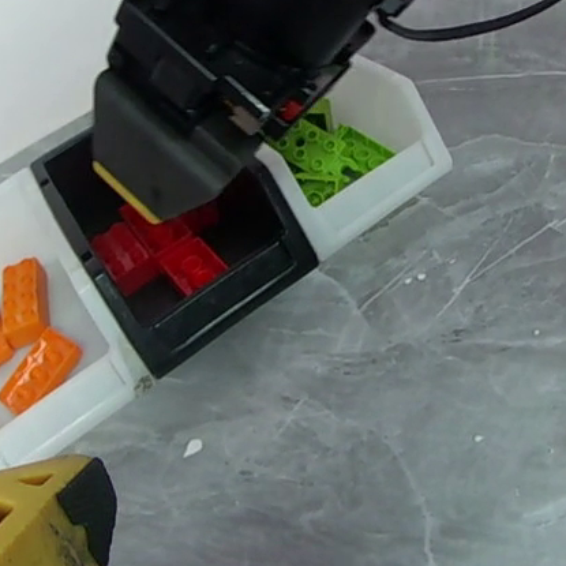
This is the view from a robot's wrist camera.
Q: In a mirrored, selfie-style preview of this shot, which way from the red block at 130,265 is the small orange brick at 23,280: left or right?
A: Right.
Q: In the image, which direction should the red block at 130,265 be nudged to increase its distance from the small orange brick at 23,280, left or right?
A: Right.
